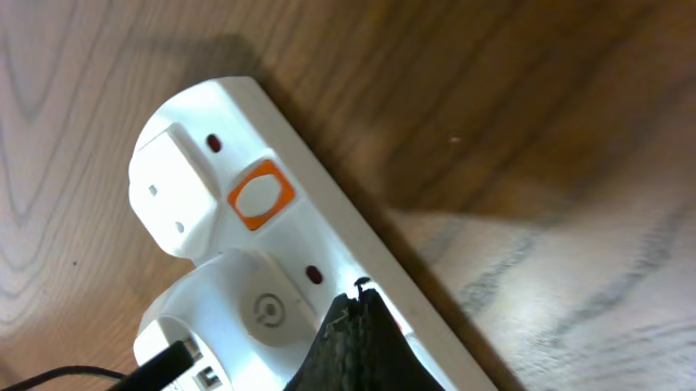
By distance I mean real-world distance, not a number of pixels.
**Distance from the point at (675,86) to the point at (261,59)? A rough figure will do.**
~12 centimetres

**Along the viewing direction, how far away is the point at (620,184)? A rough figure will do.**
~9 centimetres

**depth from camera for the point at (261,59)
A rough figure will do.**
~13 centimetres

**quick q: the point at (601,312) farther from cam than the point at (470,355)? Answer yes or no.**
no

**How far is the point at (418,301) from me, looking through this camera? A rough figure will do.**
~12 centimetres

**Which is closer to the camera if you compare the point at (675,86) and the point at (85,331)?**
the point at (675,86)

